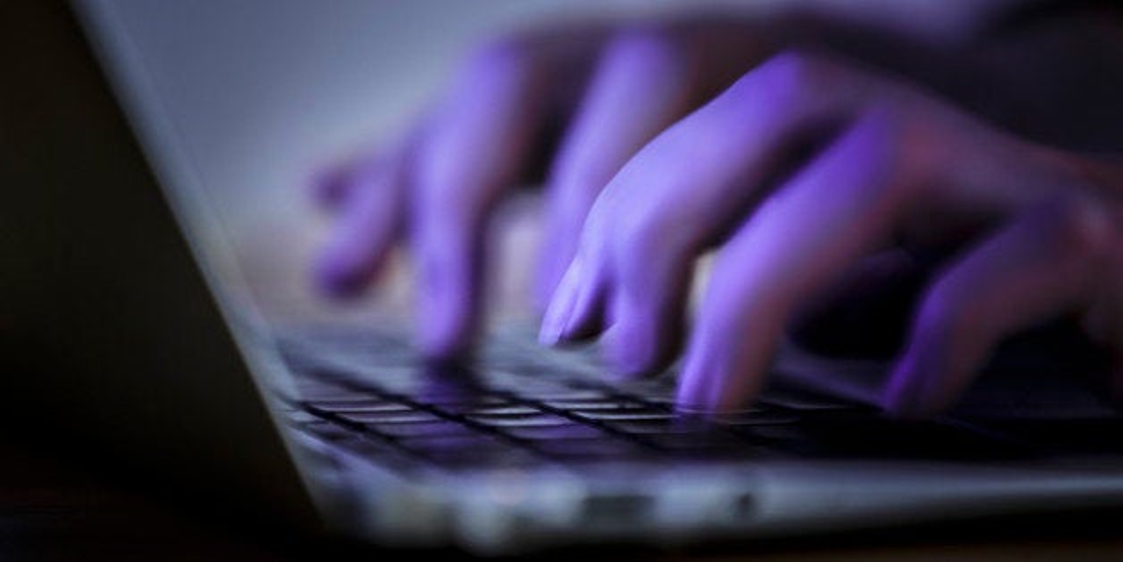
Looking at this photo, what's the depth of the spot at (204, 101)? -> I'd estimate 0.303 m.
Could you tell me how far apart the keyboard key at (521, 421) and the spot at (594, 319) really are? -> Around 0.020 m, point to point.
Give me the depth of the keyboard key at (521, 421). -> Around 0.339 m.
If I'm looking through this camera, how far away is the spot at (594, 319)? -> It's roughly 0.333 m from the lens.
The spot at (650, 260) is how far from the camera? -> Depth: 0.338 m.
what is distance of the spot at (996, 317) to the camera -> The depth is 0.356 m.
